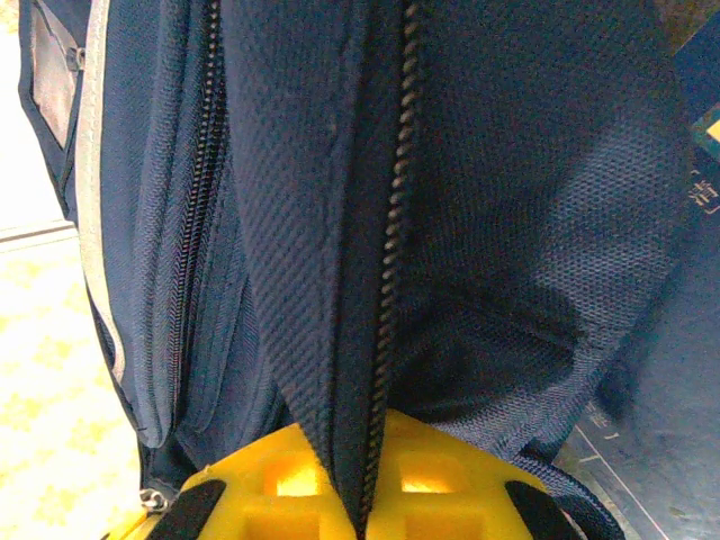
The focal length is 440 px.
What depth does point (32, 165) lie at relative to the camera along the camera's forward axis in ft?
1.94

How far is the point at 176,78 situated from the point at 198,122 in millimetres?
10

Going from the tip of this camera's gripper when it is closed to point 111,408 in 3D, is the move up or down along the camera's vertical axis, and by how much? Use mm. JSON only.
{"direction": "down", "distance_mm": 195}

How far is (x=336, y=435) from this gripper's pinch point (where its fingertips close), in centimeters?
3.2

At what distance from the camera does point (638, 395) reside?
11.6cm

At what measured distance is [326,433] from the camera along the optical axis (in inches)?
2.50

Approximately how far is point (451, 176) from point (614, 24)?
3.8 centimetres

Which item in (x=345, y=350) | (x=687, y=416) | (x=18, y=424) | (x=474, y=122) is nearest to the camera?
(x=345, y=350)

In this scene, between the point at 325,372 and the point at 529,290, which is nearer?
the point at 325,372

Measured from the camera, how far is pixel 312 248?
2.45 inches

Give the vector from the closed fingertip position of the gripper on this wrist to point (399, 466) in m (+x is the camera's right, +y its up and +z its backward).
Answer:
(0.005, 0.003, 0.024)

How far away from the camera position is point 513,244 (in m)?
0.09

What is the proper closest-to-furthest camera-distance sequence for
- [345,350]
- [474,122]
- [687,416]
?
[345,350], [474,122], [687,416]

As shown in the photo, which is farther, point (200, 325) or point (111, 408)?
point (111, 408)

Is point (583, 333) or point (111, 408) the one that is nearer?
point (583, 333)

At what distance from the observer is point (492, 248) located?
0.09 m

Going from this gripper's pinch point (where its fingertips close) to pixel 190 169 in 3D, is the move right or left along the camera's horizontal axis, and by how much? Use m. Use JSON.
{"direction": "left", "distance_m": 0.039}

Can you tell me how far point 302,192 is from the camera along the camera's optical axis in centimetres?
6.2

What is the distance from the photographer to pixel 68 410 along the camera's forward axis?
2.209 ft

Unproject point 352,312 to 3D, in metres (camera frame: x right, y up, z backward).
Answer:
(-0.002, -0.006, -0.061)

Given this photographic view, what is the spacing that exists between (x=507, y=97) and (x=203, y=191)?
68 mm

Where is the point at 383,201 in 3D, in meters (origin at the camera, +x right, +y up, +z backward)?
(0.003, 0.009, -0.062)

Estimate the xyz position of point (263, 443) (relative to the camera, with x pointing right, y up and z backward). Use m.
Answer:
(-0.017, -0.030, -0.074)

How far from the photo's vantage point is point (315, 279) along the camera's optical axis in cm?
6.2

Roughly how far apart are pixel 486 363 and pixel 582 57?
0.201ft

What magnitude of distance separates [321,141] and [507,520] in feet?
0.18

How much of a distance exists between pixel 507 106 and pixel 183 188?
0.07 meters
